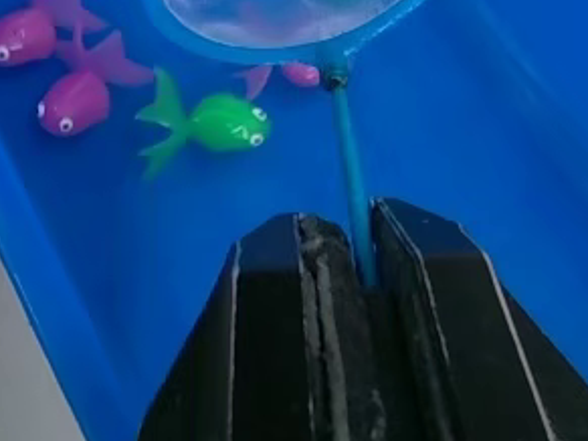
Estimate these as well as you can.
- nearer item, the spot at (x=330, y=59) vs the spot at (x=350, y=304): The spot at (x=350, y=304).
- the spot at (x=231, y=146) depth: 22.9 cm.
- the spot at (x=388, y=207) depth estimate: 9.1 cm.
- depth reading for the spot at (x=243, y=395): 6.2 cm.
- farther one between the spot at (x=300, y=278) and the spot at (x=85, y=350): The spot at (x=85, y=350).
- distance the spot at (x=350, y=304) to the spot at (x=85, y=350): 9.1 cm.
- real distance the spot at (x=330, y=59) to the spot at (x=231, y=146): 7.0 cm.
